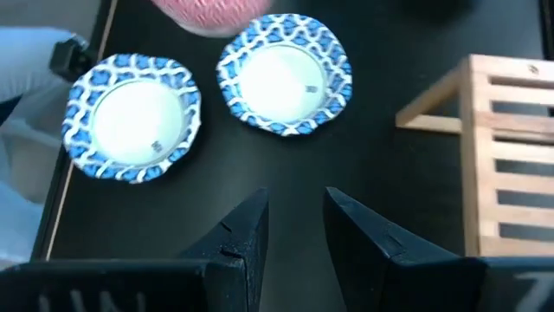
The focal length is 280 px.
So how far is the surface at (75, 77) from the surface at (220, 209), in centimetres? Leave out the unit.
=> 28
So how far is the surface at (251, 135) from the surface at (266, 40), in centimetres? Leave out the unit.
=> 15
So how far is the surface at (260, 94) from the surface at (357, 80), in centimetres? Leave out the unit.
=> 15
